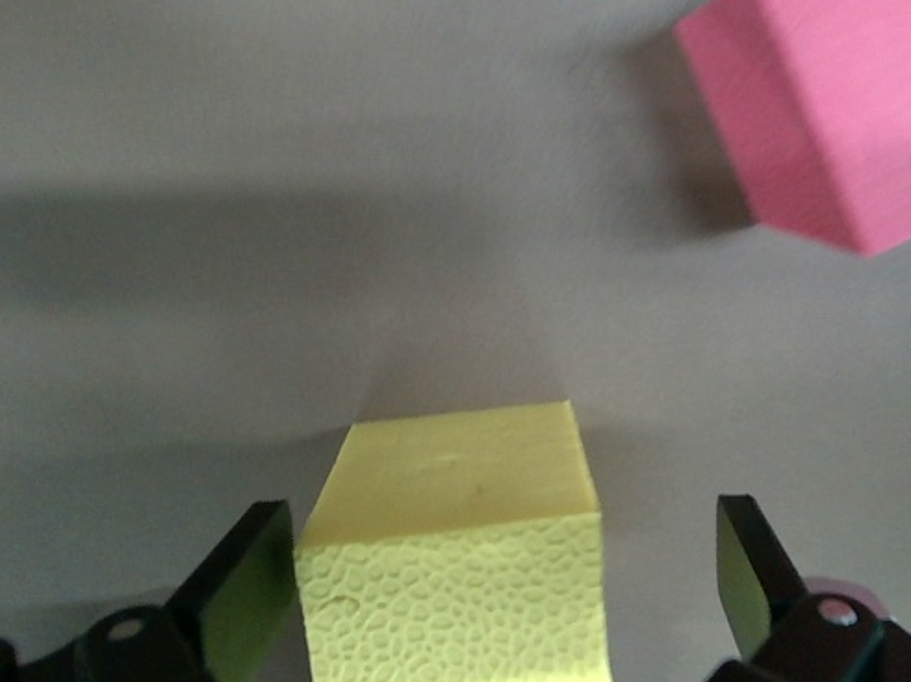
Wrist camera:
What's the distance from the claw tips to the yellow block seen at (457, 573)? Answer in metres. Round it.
About 0.03 metres.
